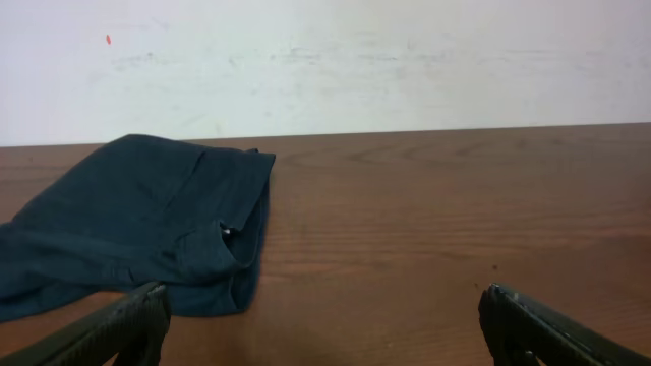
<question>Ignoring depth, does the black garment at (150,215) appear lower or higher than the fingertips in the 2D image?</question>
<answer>Higher.</answer>
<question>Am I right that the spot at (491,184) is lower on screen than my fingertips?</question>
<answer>No.</answer>
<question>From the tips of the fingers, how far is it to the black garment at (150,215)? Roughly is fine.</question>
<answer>30cm.</answer>
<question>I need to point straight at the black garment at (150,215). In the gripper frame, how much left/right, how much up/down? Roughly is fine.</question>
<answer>18cm to the left, 10cm down.</answer>
